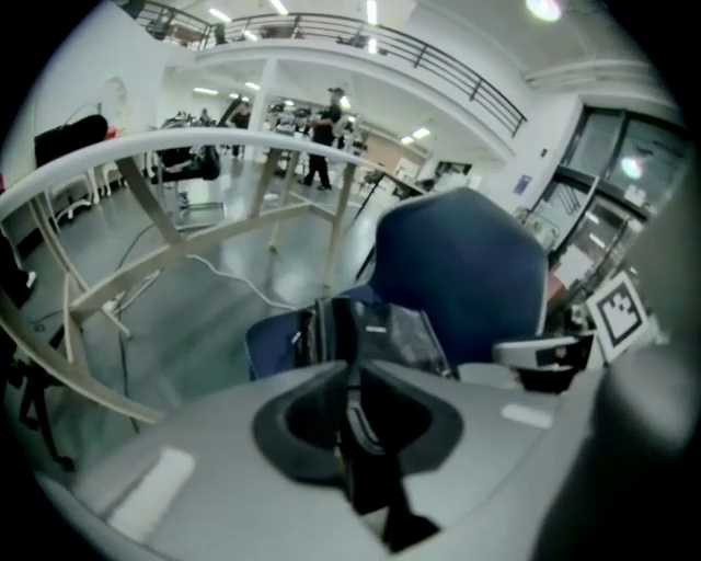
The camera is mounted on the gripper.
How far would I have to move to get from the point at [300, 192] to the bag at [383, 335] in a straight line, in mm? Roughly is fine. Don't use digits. Two thousand seven hundred fifty-four millimetres.
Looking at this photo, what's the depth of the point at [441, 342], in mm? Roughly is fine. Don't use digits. Three hundred eighty-two millimetres.
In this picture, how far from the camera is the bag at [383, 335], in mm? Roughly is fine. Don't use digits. Two hundred fifty-seven millimetres.
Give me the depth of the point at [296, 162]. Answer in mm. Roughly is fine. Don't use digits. Seven hundred thirty-two millimetres.
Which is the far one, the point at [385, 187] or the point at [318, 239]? The point at [385, 187].
